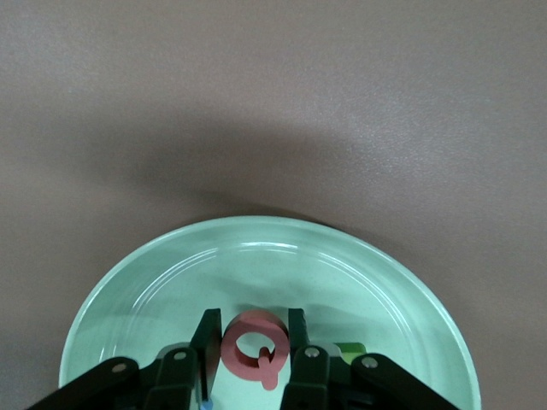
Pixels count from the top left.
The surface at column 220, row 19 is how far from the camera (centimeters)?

14.8 cm

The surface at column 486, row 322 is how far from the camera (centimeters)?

16.5 cm

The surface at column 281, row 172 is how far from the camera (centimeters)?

15.8 cm

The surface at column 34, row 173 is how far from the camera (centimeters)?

16.7 cm

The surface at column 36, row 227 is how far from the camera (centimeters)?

17.2 cm

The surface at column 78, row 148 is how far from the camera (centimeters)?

16.3 cm

